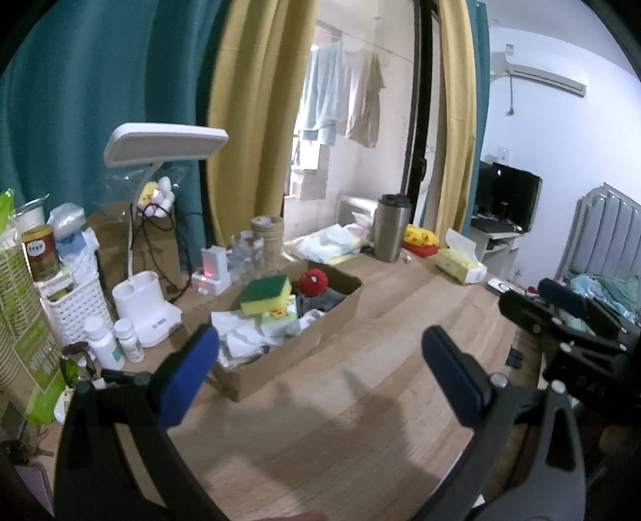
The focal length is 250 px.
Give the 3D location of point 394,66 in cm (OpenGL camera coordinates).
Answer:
(50.8, 128.8, -121.2)

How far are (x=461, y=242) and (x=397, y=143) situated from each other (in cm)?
121.1

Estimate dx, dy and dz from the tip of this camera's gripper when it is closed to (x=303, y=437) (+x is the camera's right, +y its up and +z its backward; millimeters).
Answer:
(-16, -160, -84)

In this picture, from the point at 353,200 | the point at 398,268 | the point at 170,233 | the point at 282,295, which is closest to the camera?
the point at 282,295

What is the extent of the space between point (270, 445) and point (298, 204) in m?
2.377

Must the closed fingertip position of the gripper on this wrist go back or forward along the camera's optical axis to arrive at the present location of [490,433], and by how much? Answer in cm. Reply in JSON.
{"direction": "back", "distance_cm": 8.8}

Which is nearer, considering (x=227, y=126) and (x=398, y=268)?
(x=227, y=126)

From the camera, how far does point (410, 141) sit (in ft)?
3.635

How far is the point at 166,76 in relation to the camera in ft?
0.964

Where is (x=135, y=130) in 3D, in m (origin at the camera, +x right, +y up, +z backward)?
(-0.146, 0.102, -0.135)

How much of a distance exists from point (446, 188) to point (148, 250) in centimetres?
101.6

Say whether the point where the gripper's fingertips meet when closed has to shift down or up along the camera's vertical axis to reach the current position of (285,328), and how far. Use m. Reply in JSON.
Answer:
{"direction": "down", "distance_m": 0.051}

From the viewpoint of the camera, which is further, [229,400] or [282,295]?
[282,295]

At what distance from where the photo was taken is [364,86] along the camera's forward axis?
1.347 metres

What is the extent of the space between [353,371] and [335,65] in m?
1.600

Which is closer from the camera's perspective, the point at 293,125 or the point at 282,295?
the point at 282,295

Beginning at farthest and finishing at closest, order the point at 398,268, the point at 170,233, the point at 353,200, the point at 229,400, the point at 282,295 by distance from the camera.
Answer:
the point at 353,200 → the point at 398,268 → the point at 170,233 → the point at 282,295 → the point at 229,400

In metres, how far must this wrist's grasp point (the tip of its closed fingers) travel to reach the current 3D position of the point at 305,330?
0.161

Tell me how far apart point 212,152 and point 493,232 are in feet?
4.491

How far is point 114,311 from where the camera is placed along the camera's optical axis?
1.072 feet

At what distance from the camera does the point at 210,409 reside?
0.228m

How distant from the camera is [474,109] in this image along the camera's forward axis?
77.8 centimetres

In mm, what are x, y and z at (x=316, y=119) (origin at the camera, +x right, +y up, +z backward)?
(-15, 895, -1403)

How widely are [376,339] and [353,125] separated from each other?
1.540 metres

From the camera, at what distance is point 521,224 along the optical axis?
4.470 ft

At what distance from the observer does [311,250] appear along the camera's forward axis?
1.938ft

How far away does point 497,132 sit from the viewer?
58.71 inches
